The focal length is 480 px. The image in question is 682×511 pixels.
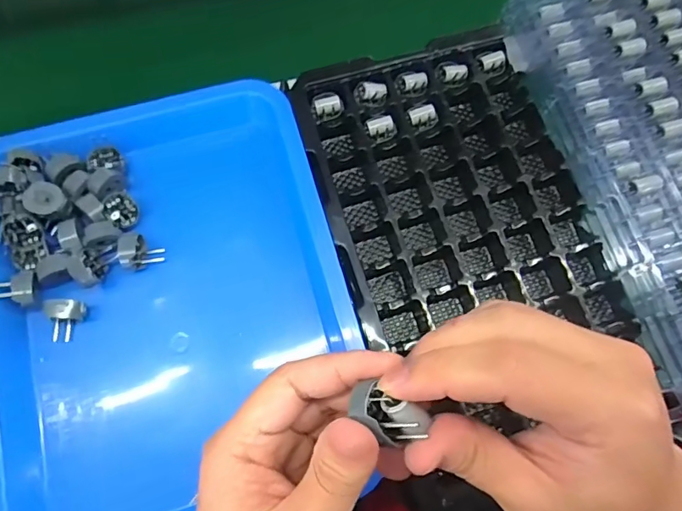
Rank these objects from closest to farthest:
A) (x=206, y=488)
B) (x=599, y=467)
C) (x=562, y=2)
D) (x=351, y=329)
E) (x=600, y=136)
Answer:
(x=599, y=467) < (x=206, y=488) < (x=351, y=329) < (x=600, y=136) < (x=562, y=2)

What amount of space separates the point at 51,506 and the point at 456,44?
18.78 inches

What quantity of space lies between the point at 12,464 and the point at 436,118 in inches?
16.06

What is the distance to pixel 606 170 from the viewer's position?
380mm

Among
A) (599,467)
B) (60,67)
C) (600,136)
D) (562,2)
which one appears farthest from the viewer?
(60,67)

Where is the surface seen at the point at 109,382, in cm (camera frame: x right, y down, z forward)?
(-18.4, 10.2, 38.4)

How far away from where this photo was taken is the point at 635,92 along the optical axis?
1.301 feet

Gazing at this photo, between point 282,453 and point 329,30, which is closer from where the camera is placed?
point 282,453

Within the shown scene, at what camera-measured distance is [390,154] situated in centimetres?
40.4

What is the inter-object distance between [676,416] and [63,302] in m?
0.44

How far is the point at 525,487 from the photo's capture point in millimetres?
185

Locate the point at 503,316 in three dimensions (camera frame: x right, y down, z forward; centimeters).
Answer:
(6.3, 2.4, 18.7)

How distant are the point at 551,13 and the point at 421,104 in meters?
0.14

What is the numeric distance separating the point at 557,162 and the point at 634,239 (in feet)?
0.28

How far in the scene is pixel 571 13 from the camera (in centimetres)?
42.4

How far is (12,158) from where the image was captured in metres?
0.37

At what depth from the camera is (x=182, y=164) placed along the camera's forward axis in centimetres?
39.9

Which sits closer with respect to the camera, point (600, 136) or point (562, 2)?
point (600, 136)

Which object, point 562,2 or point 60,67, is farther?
point 60,67

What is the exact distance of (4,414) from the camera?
332 mm

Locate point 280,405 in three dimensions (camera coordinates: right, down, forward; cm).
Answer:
(-2.6, 6.3, 20.2)

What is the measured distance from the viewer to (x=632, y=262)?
363mm

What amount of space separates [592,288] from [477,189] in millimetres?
116
